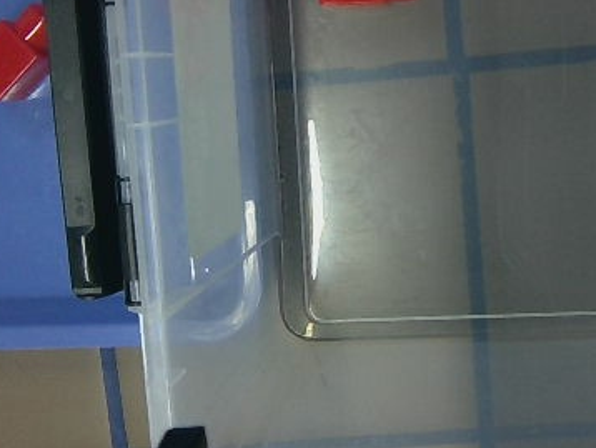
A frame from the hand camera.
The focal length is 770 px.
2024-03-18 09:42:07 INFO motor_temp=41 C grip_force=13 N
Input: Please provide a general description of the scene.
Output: A transparent plastic container or lid fills much of the view, with blue lines visible through it on the surface below. On the left are a long black part and a blue area, with red objects in the upper left corner. A further red item is partly visible at the top edge.
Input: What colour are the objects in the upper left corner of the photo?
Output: The objects in the upper left corner are red.
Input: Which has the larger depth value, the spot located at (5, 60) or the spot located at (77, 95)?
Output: The spot located at (5, 60)
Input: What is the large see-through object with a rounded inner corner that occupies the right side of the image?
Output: A clear plastic container or lid.
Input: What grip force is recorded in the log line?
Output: The recorded grip force is 13 N.
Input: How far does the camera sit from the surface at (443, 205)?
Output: 46.1 centimetres
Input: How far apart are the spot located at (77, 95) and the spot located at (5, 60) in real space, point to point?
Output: 15.3 centimetres
